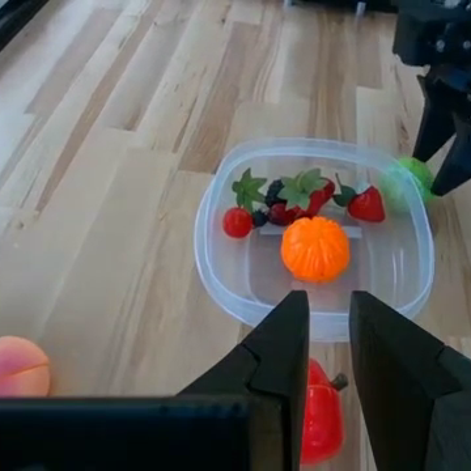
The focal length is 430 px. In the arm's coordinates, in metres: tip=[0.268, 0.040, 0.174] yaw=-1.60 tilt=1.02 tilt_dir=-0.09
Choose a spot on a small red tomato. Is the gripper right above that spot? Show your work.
Small red tomato: at (238, 224)
Going straight down, the gripper lands at: (284, 464)
Gap right in the picture: about -0.043 m
Gap up in the picture: about 0.171 m
Picture right, in the arm's axes = (cos(yaw), sin(yaw)) = (cos(-1.60), sin(-1.60)) = (-0.029, -1.000)
Picture up, in the arm's axes = (-sin(yaw), cos(yaw)) = (1.000, -0.029)
Move = gap right * picture right + gap up * picture up = -0.043 * (-0.029, -1.000) + 0.171 * (1.000, -0.029) = (0.172, 0.038) m
Target = tip + move = (0.268, 0.040) + (0.172, 0.038) = (0.440, 0.078) m
Distance to move = sqrt(0.172^2 + 0.038^2) = 0.176 m
Lined up (within 0.02 m)? 0.176 >= 0.02, so no
